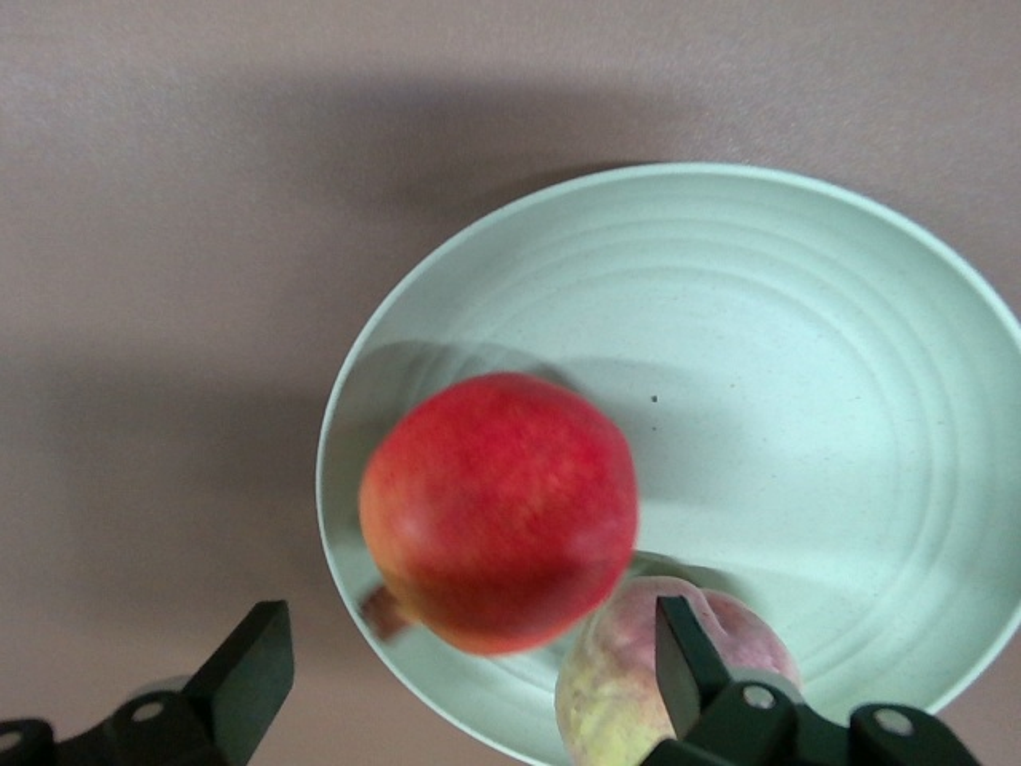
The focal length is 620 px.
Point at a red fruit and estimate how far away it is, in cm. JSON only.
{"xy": [498, 498], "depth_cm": 15.8}
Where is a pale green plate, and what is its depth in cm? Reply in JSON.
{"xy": [803, 366], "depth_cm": 19.0}
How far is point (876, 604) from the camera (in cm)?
21.2
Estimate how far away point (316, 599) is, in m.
0.25
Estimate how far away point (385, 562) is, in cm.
16.6
